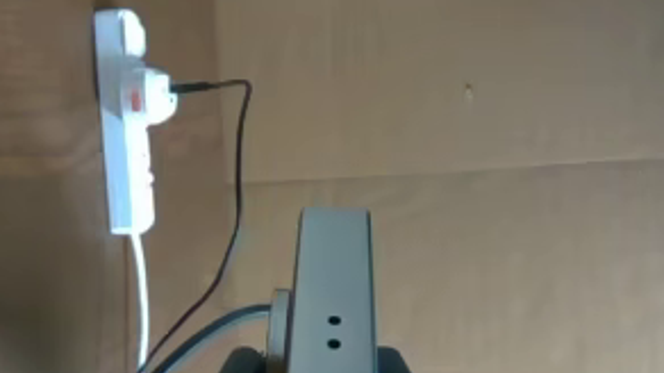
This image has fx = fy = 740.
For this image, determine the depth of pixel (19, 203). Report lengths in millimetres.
About 523 millimetres.
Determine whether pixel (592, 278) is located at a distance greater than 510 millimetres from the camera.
Yep.
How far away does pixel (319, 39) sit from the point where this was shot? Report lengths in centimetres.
About 104.6 centimetres.
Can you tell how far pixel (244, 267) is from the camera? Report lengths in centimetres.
About 107.4 centimetres.
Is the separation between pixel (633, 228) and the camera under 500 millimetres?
Nope.
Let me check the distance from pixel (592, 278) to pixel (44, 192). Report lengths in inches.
About 29.2 inches.
